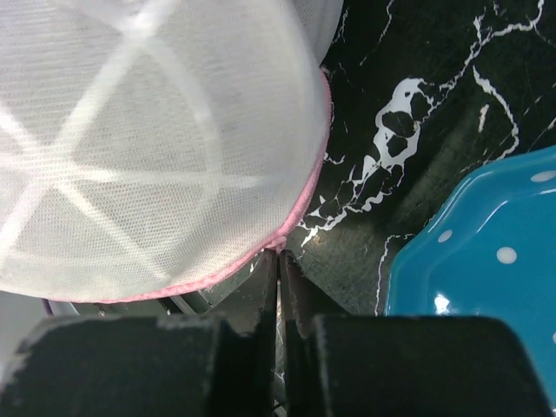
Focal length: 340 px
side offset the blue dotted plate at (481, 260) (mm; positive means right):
+86
